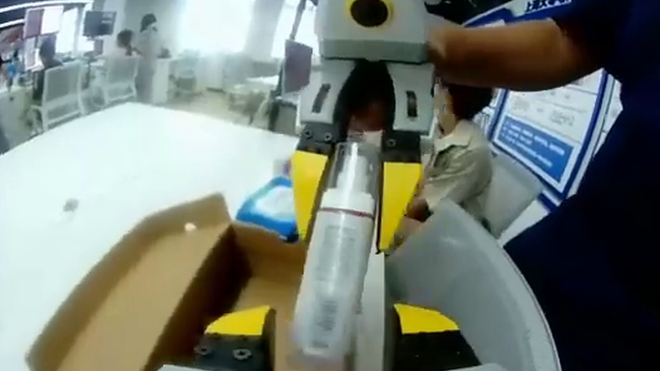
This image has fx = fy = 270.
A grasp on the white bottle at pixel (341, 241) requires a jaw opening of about 2.7 cm.
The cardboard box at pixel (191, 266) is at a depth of 24.1 cm.
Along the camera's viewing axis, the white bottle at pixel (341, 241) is 11.6 cm out.
